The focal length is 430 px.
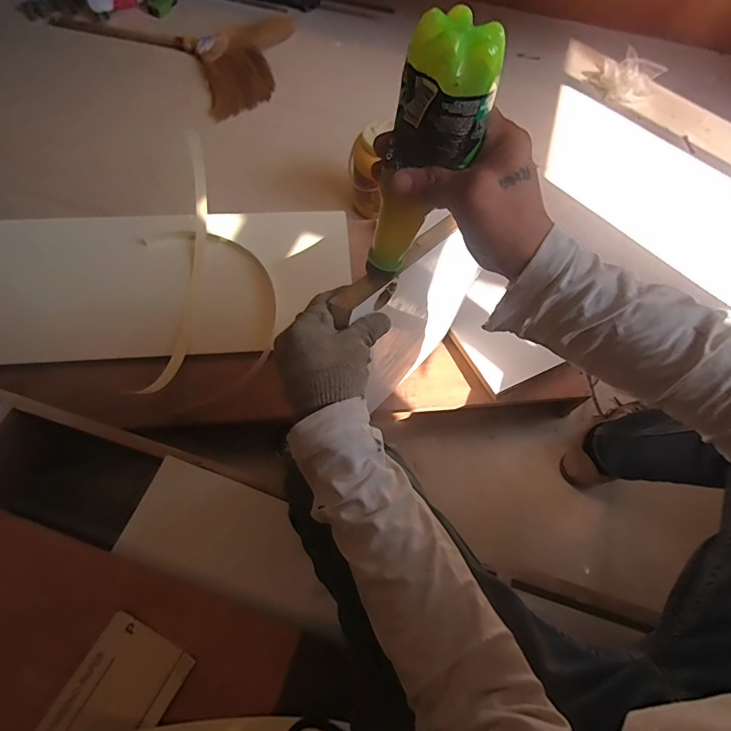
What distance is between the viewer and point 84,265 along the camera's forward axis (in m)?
0.90

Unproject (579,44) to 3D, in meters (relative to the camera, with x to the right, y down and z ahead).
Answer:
(0.768, -1.151, 1.548)

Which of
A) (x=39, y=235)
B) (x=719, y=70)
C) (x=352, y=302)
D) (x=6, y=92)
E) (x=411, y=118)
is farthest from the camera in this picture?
(x=719, y=70)

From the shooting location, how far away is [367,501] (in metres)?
0.32

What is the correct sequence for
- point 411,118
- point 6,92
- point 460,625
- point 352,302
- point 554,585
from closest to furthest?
point 411,118, point 460,625, point 352,302, point 554,585, point 6,92

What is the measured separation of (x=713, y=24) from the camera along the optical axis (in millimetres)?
1614

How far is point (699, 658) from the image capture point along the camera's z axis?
15.29 inches

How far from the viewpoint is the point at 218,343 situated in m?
0.82

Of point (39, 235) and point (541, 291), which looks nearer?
point (541, 291)

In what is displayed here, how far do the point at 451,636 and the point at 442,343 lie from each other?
0.64 m

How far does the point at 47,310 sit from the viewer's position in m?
0.85

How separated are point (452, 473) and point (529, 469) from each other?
0.17m

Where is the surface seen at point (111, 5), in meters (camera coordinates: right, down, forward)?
(-0.840, -1.192, 1.430)

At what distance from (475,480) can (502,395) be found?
212mm

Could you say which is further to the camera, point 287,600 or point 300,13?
point 300,13

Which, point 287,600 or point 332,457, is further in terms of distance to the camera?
point 287,600

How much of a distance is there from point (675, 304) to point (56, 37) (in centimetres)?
194.8

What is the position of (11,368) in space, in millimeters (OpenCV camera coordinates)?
(-599, 5, 731)

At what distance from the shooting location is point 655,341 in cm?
29.1

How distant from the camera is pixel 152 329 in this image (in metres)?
0.85

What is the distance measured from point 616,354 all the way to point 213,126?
132.2cm

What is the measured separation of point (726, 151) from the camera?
1401mm

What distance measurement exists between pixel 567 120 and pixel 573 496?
4.339 ft
